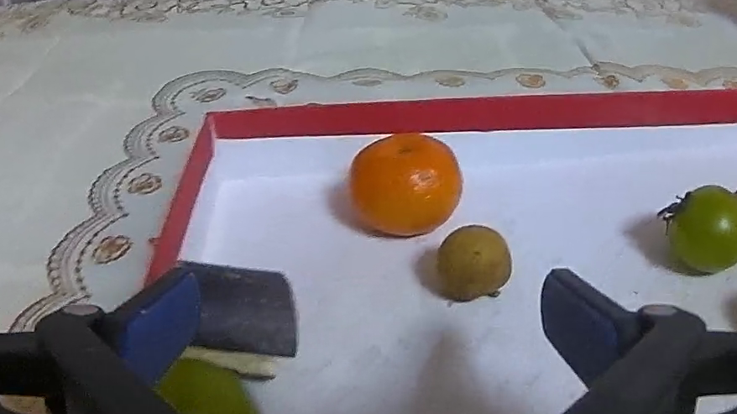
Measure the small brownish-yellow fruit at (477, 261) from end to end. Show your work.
True size ≈ 2.6 cm
Edge pixels: (437, 267), (510, 257)
Size in the image = √((510 − 437)² + (267 − 257)²) = 74 px
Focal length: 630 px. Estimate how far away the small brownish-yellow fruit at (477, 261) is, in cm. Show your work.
Distance from the camera = focal length × true size / size in the image = 630 × 2.6 / 74 = 22.1 cm
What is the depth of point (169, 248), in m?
0.208
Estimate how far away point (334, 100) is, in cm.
37.6
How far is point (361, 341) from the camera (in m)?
0.206
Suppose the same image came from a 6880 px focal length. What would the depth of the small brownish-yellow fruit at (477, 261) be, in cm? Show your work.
Distance from the camera = focal length × true size / size in the image = 6880 × 2.6 / 74 = 241.7 cm
